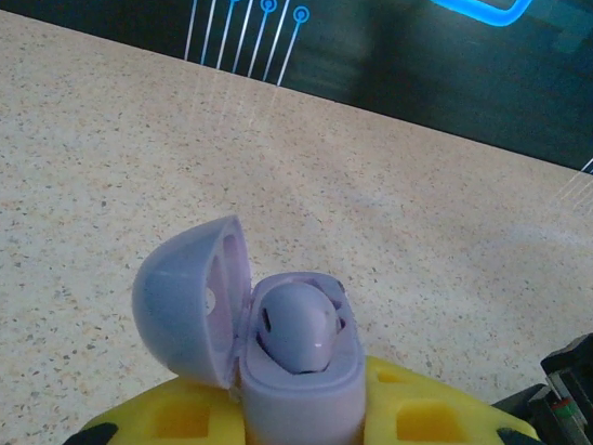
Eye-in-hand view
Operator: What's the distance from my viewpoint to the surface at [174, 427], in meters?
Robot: around 0.067 meters
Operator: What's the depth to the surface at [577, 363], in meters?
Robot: around 0.187 meters
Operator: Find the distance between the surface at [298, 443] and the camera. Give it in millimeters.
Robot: around 60 millimeters
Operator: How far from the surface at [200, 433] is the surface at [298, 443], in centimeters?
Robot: around 1.8 centimeters
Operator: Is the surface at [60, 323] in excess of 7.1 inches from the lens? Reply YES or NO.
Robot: YES
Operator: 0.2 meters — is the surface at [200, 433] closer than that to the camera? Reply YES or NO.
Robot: YES
